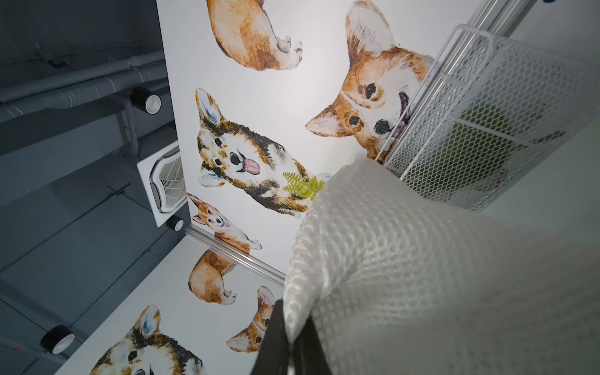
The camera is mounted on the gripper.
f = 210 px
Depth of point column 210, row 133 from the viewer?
53.8 centimetres.

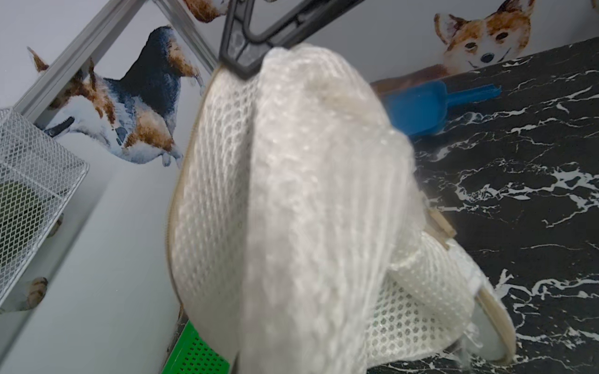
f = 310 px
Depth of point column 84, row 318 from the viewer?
47.7 centimetres.

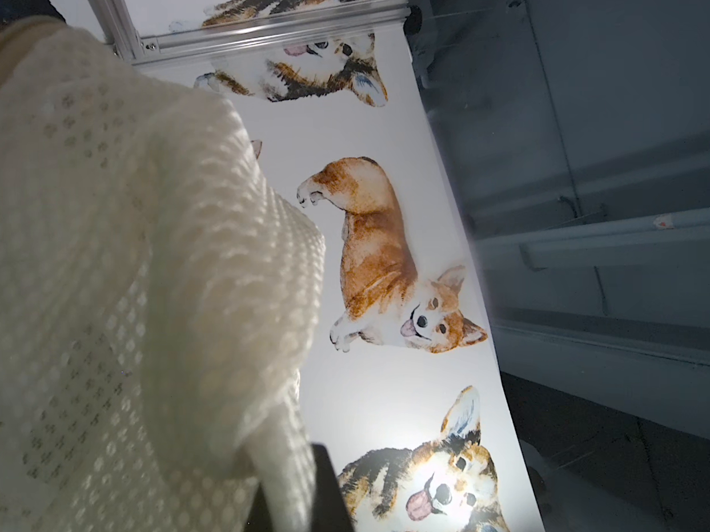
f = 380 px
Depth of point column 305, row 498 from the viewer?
7.6 centimetres.

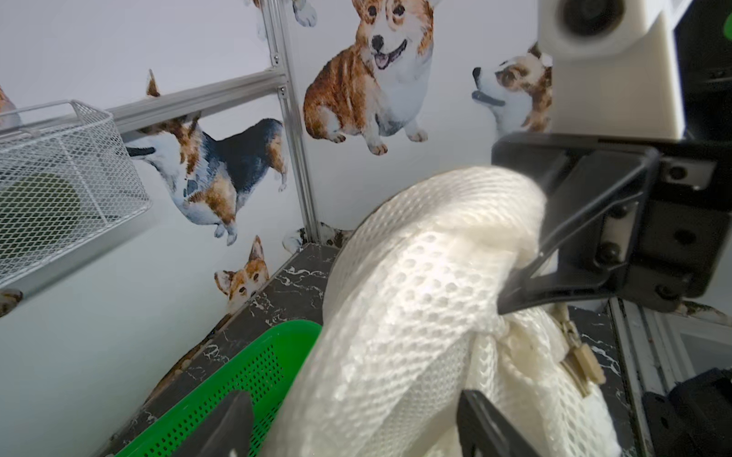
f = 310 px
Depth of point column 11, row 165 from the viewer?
26.1 centimetres.

